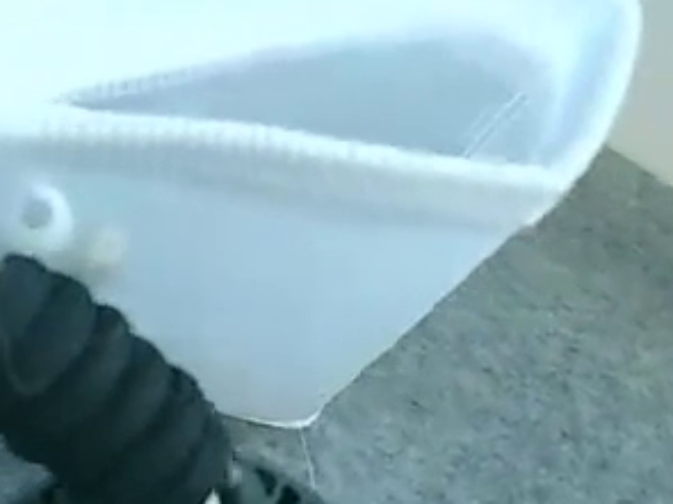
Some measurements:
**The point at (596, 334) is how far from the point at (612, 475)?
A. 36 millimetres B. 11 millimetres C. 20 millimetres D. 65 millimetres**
D

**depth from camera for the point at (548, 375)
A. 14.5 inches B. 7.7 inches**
A

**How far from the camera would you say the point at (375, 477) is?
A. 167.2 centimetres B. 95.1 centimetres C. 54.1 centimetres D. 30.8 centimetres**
D

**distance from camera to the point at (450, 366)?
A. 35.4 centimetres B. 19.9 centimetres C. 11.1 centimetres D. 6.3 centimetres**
A

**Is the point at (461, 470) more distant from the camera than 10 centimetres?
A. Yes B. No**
A

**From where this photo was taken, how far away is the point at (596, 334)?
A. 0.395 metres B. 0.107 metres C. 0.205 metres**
A

